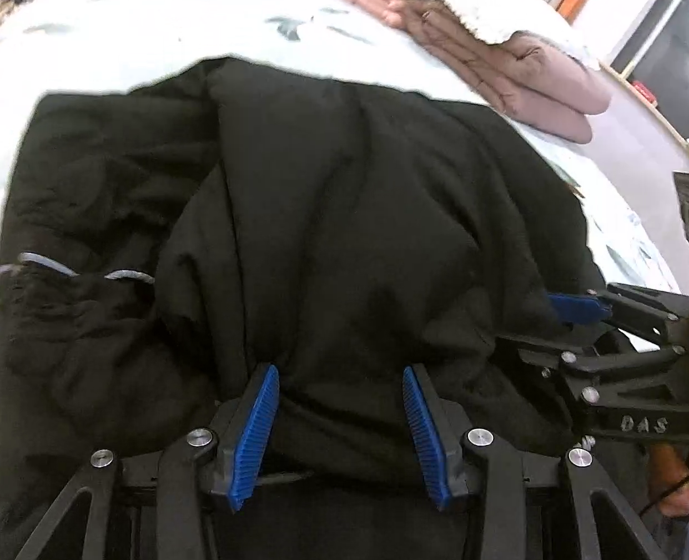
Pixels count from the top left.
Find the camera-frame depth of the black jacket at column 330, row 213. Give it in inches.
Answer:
4.9 inches.
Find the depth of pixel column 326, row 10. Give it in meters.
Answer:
0.729 meters.
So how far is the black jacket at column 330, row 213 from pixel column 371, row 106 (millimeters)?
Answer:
62 millimeters.
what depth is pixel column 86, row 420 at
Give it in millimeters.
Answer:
90 millimeters.
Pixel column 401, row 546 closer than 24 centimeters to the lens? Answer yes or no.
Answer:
Yes.
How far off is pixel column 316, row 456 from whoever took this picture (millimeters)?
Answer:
113 millimeters.
